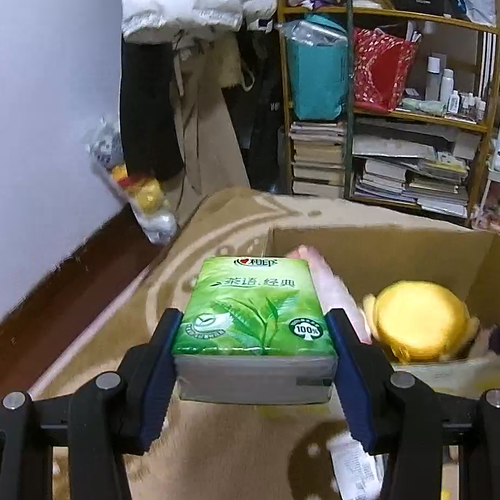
**Question:** With view-space z negative in front of the camera, would the paper tag at (x=354, y=472) or the green tissue pack have a z of smaller magnitude? Answer the paper tag at (x=354, y=472) or the green tissue pack.
**Answer:** The green tissue pack.

**Question:** A robot ignoring depth compares the image sizes of the yellow plush and the green tissue pack. Would it underestimate or overestimate the true size of the green tissue pack relative to the yellow plush?
**Answer:** Overestimate.

**Question:** Would the centre of the photo get closer to the yellow plush if the yellow plush were nudged slightly rightward?
**Answer:** No.

**Question:** Which direction of camera yaw, right or left, would bring the paper tag at (x=354, y=472) closer to the middle of the image?
**Answer:** Right.

**Question:** If the green tissue pack were turned to face toward the yellow plush, which way would it face in the image, left or right?
**Answer:** Right.

**Question:** Suppose the paper tag at (x=354, y=472) is pushed on its left side, camera view. Does it slide toward the green tissue pack?
**Answer:** No.

